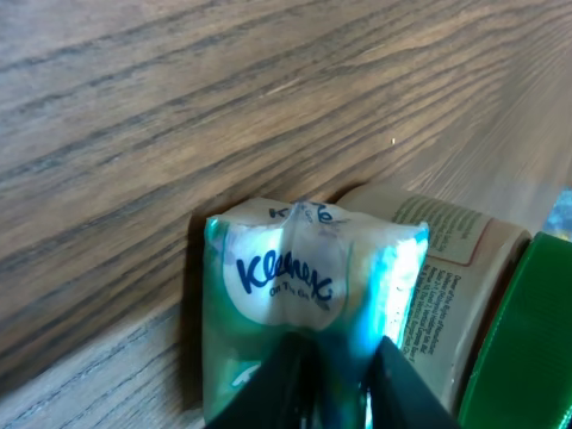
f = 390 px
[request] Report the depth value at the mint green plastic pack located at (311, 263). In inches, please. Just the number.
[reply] 3.2
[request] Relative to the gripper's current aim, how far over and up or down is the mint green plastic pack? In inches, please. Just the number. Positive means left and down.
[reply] 0.2, -1.1
